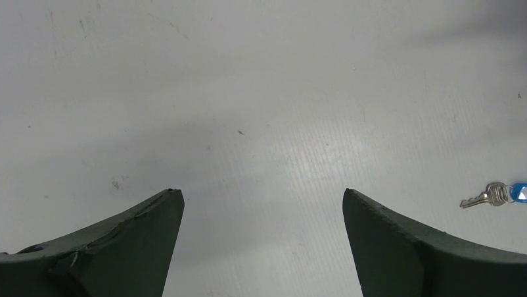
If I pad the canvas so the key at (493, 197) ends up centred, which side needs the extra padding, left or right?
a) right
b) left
a)
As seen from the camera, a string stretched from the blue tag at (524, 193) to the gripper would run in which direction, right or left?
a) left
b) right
a)
